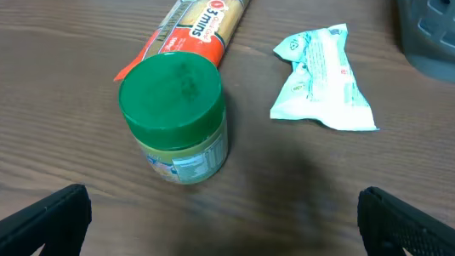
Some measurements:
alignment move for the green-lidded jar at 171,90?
1.2 in to the left and 0.2 in up
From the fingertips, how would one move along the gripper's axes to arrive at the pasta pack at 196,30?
1.1 in to the left, 0.6 in up and 8.6 in forward
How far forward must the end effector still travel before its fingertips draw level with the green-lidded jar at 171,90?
3.4 in
